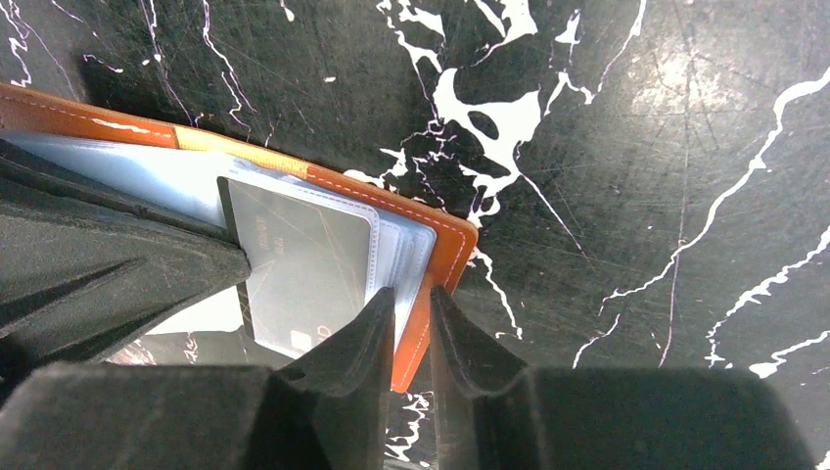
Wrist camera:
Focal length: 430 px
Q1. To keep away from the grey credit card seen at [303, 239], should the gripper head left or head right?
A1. right

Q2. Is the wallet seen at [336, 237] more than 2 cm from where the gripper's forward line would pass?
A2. Yep

